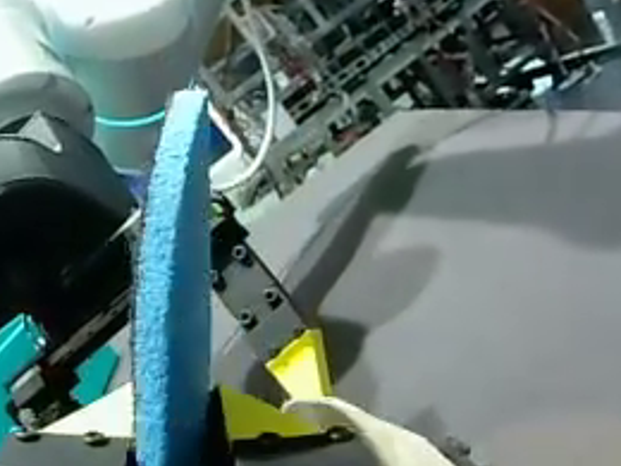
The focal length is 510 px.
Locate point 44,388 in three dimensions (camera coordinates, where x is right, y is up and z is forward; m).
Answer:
(-0.117, -0.073, 0.198)

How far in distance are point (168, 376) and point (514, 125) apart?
0.517 metres

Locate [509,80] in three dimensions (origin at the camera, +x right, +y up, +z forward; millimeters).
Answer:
(1193, 848, 2695)

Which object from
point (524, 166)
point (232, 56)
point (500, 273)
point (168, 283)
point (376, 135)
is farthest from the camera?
point (232, 56)

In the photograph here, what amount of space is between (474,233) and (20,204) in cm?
33.4

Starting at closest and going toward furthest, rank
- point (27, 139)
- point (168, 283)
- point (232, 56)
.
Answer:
point (168, 283) < point (27, 139) < point (232, 56)

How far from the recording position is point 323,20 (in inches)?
88.87

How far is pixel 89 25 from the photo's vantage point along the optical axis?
30.8cm

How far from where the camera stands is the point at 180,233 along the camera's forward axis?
0.079 meters

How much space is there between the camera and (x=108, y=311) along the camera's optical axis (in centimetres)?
20.4

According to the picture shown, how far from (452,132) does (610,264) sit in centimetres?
40.8

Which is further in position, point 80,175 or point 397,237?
point 397,237

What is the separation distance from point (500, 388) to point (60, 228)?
8.73 inches

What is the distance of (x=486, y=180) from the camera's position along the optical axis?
17.93 inches

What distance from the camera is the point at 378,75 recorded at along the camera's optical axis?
2336 millimetres

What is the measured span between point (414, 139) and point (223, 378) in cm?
44.5

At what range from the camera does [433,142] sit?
65.0 cm

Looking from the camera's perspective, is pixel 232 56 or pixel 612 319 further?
pixel 232 56

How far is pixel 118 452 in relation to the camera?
78mm

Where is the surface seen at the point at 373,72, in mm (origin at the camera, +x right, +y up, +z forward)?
(323, 756, 2342)

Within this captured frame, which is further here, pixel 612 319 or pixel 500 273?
pixel 500 273

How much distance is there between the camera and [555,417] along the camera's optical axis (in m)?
0.203

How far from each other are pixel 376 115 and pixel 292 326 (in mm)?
2369
